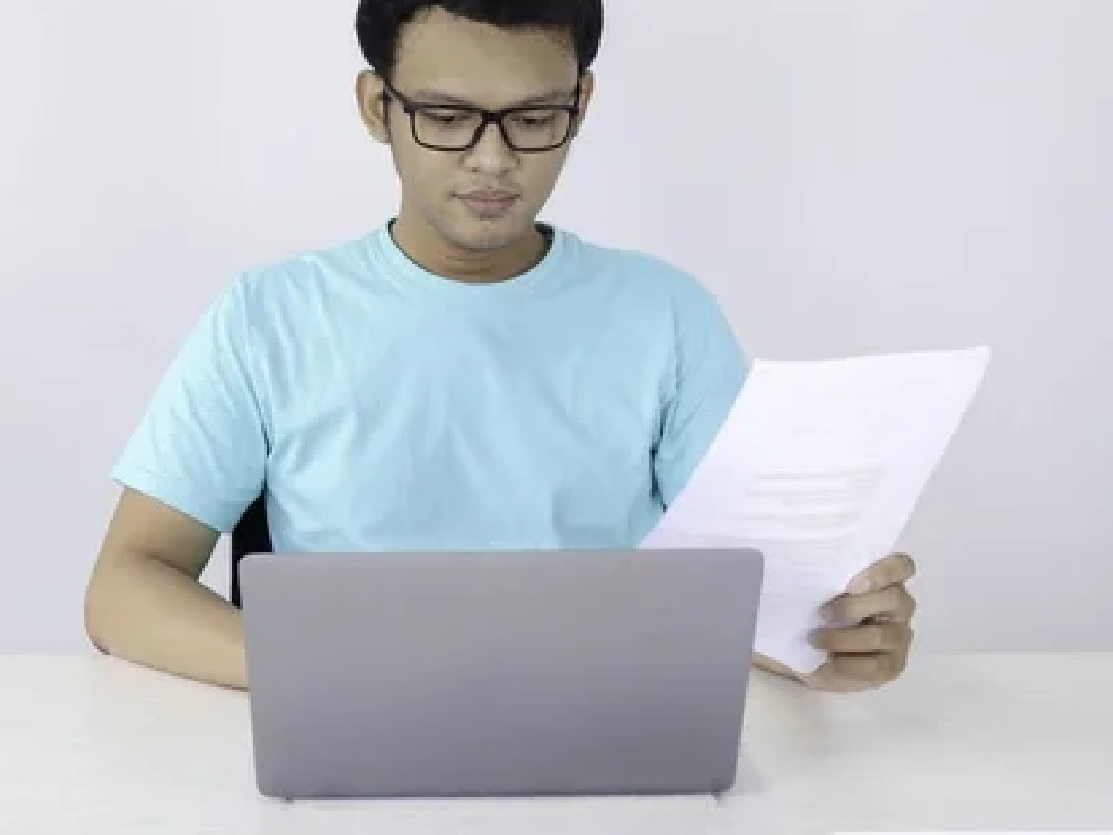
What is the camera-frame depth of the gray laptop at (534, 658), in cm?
107.7
